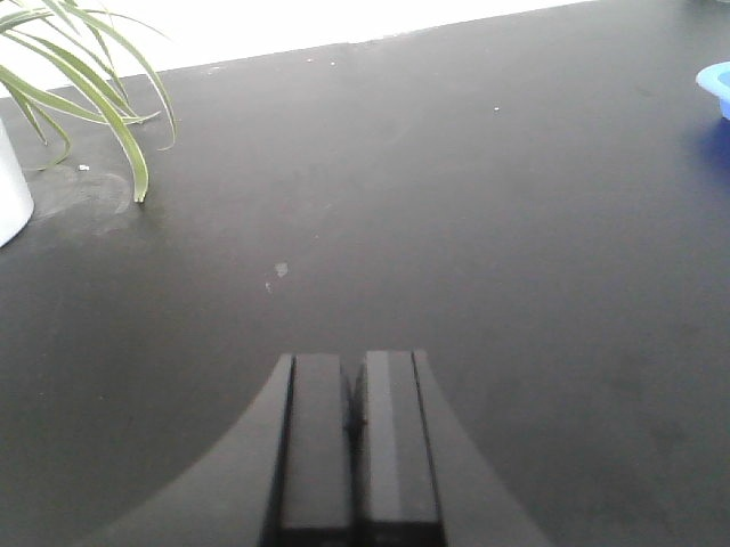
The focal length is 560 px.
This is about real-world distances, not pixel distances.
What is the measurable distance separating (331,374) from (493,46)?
644 mm

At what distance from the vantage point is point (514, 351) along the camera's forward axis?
0.933ft

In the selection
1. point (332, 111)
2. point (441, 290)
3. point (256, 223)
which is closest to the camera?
point (441, 290)

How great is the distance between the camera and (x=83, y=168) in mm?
559

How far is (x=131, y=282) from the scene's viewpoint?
0.387 meters

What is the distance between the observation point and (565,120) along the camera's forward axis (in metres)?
0.485

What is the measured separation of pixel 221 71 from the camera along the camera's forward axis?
743 mm

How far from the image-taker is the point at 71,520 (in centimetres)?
24.4

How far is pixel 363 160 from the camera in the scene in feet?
1.586

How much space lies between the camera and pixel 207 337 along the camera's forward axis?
329 millimetres

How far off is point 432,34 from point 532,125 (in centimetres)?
30.9

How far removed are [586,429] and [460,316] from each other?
0.089 meters

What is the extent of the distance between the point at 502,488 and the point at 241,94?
0.643 metres

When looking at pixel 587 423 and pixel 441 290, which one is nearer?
pixel 587 423

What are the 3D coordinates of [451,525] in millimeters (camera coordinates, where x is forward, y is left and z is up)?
(69, -12, -34)

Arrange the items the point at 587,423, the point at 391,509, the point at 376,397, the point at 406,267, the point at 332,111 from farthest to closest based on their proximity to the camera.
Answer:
1. the point at 332,111
2. the point at 406,267
3. the point at 587,423
4. the point at 376,397
5. the point at 391,509

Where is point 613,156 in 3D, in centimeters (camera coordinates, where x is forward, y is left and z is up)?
(42.4, -19.5, 6.9)

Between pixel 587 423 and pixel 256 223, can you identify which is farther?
pixel 256 223

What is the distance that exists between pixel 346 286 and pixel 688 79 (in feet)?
1.298

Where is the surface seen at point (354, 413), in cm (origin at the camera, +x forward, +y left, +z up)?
(9.9, 0.0, -2.9)

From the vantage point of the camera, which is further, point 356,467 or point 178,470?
point 178,470

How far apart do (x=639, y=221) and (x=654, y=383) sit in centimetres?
13.3

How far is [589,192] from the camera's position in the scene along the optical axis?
39.1cm
